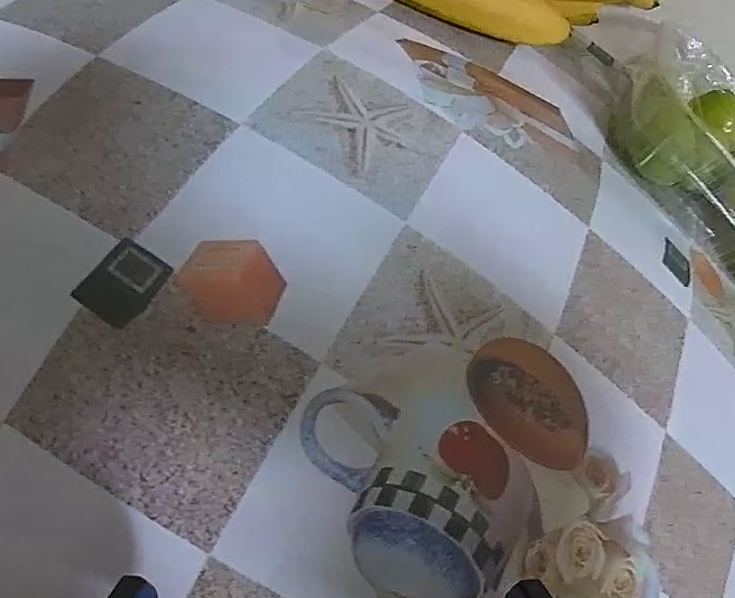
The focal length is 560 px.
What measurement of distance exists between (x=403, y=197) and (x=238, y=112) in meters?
0.065

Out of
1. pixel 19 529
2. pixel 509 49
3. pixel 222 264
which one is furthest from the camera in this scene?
pixel 509 49

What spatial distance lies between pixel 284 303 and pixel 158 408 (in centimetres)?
4.7

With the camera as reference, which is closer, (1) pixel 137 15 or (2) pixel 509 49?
(1) pixel 137 15

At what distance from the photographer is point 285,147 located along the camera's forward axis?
18.6 cm

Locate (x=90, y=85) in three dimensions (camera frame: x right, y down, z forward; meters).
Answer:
(-0.096, -0.083, 0.173)

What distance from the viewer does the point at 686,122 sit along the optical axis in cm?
23.4

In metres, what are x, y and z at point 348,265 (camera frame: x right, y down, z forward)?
(-0.006, -0.010, 0.173)

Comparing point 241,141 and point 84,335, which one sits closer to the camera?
point 84,335

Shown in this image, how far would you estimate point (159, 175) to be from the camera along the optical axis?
165 millimetres

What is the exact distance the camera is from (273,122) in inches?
7.46

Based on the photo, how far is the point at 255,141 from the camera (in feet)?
0.600

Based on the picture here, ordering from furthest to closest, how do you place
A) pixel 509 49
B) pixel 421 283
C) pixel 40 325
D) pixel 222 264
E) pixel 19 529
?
pixel 509 49
pixel 421 283
pixel 222 264
pixel 40 325
pixel 19 529

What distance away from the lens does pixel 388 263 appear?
17.8 centimetres

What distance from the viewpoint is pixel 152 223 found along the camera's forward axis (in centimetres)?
15.7

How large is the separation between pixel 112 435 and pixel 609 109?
11.98 inches

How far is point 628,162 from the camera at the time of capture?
10.78 inches

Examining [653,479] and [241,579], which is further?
[653,479]

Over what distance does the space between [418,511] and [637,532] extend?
0.092 meters

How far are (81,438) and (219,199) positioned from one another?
83 mm

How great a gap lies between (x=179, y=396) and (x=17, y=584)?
0.215ft

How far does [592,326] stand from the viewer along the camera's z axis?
0.662ft

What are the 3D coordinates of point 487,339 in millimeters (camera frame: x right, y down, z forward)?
(40, 12, 180)
